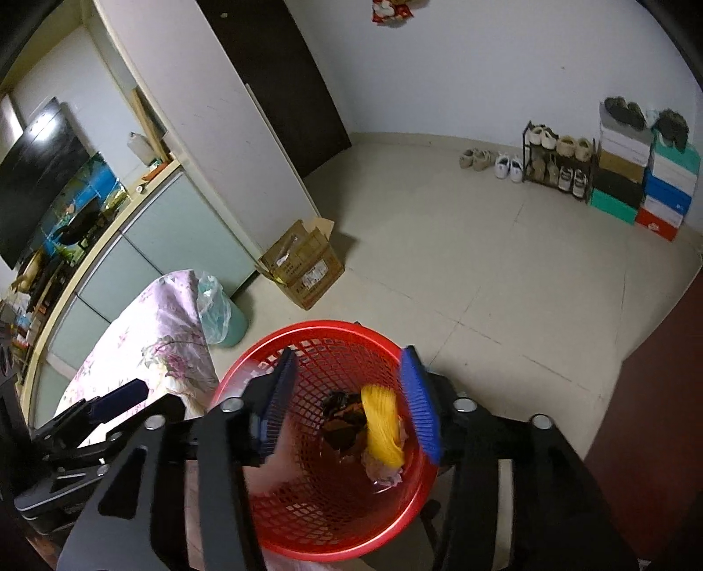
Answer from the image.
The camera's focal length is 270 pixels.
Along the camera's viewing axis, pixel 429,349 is 86.4 cm out.
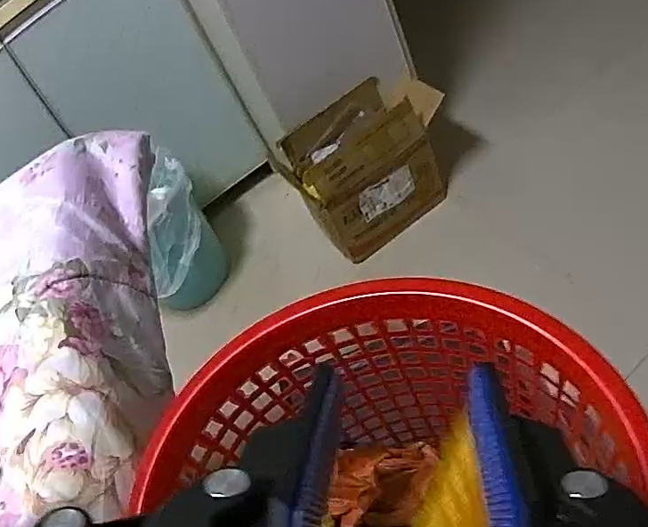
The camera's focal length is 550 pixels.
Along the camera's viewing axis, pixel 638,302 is 84.0 cm out.
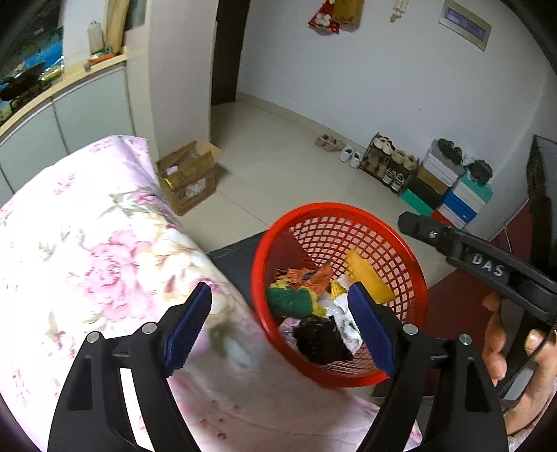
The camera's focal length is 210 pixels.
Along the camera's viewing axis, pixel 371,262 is 28.6 cm out.
